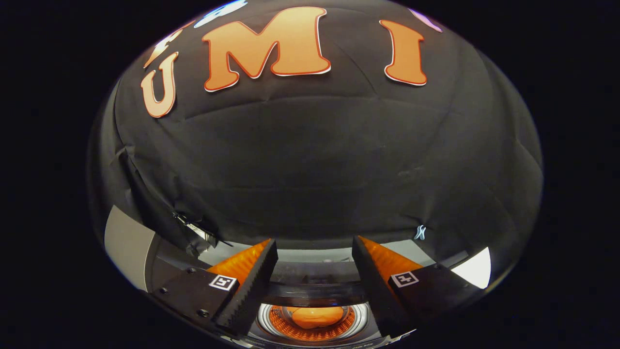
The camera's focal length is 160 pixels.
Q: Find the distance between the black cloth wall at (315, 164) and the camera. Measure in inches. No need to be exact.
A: It's about 21 in away.
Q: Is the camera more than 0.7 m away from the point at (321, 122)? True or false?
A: False.
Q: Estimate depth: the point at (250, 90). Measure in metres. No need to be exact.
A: 0.36 m from the camera.
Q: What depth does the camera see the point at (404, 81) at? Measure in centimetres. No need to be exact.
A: That's 33 cm.
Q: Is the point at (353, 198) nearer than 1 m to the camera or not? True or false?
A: True.
